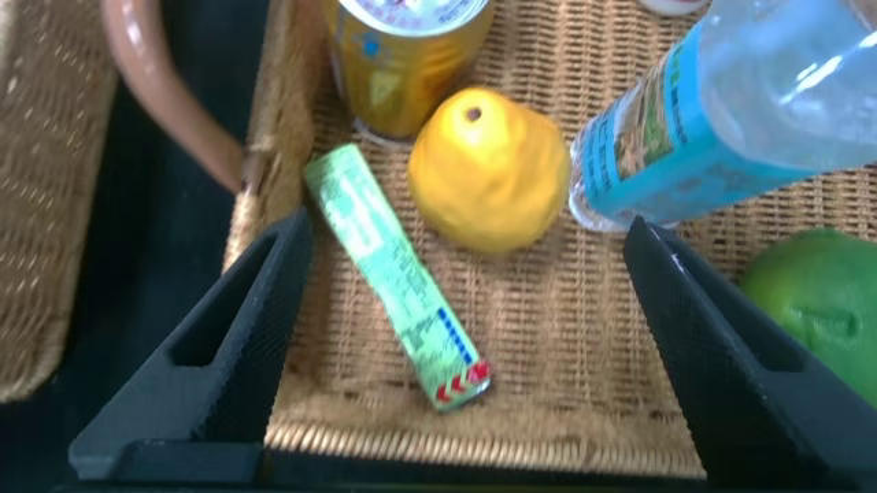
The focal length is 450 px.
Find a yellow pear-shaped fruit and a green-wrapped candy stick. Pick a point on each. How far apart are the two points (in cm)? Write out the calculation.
Yellow pear-shaped fruit: at (489, 169), depth ≈ 16.6 cm
Green-wrapped candy stick: at (392, 278), depth ≈ 19.9 cm
Gap across the image ≈ 5.8 cm
Depth gap = 19.9 − 16.6 = 3.3 cm
Total distance = √(gap across the image² + depth gap²) = √(5.8² + 3.3²) = 6.7 cm
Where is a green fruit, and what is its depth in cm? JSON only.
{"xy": [816, 308], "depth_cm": 18.4}
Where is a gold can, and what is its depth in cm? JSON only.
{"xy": [407, 56], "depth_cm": 15.6}
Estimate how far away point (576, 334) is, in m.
0.23
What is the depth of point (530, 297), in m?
0.23
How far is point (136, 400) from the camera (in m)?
0.07
